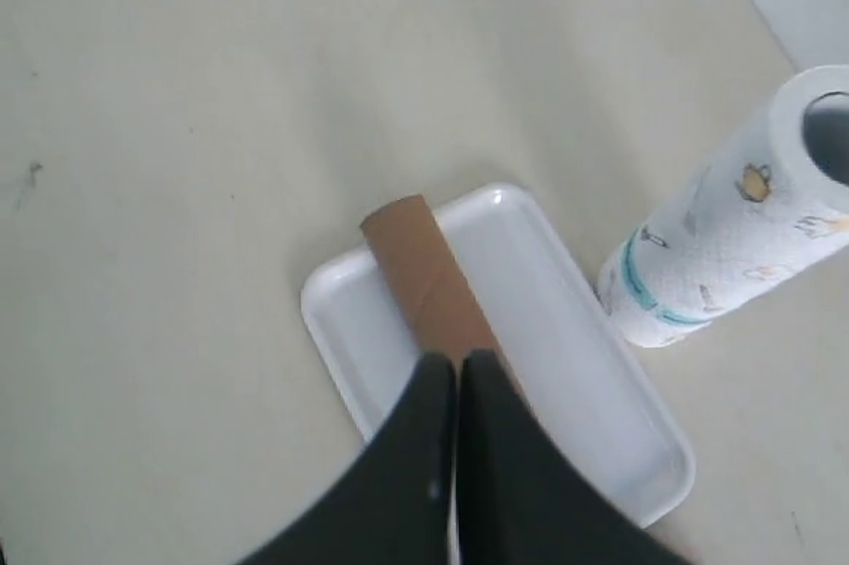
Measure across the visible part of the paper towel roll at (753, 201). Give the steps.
Physical size ≈ 7.7 cm
Edges: (720, 151), (799, 271)
Size in pixels = √((799 - 720)² + (271 - 151)²) = 144 px
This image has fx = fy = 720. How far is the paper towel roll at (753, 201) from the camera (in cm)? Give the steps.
Distance from the camera = focal length × physical size / size in pixels = 720 × 7.7 / 144 = 38.5 cm
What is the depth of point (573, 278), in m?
0.56
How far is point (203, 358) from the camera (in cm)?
49.8
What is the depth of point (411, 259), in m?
0.50
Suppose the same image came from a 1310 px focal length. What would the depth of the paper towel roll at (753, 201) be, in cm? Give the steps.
Distance from the camera = focal length × physical size / size in pixels = 1310 × 7.7 / 144 = 70.0 cm
